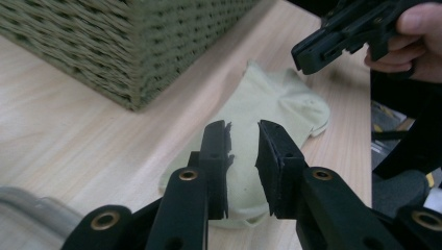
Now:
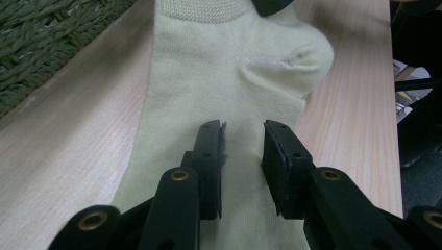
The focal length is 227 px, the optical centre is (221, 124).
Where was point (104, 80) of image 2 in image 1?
[192, 93]
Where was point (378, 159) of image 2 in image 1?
[357, 156]
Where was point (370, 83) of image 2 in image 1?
[353, 112]
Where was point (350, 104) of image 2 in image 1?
[338, 122]
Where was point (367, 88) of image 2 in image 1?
[351, 114]
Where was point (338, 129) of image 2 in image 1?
[329, 135]
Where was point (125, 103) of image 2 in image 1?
[204, 106]
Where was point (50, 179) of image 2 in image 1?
[171, 137]
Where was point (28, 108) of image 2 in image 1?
[157, 102]
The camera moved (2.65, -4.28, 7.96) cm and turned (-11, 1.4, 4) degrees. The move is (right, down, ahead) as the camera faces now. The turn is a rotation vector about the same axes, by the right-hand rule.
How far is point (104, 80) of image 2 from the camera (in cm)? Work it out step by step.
In image 1: (192, 93)
Lens distortion: small
With the camera's turn undone = (192, 93) rotated by (11, -1.4, -4) degrees = (181, 49)
Shift in x = 181 − 104 = 77 px
Pixels from centre = 181 − 221 = -40 px
Depth = (focal length × move right − pixels from centre × move ahead) ÷ shift = (227 × 2.65 − (-40) × 7.96) ÷ 77 = (601.55 − (-318.4)) ÷ 77 = 919.95 ÷ 77 = 11.9 cm
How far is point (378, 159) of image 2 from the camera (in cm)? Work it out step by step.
In image 1: (357, 156)
Lens distortion: small
With the camera's turn undone = (357, 156) rotated by (11, -1.4, -4) degrees = (349, 103)
Shift in y = 103 − 159 = -56 px
Pixels from centre = 103 − 124 = -21 px
Depth = (focal length × move down − pixels from centre × move ahead) ÷ shift = (227 × (-4.28) − (-21) × 7.96) ÷ (-56) = (-971.56 − (-167.16)) ÷ (-56) = -804.4 ÷ (-56) = 14.4 cm
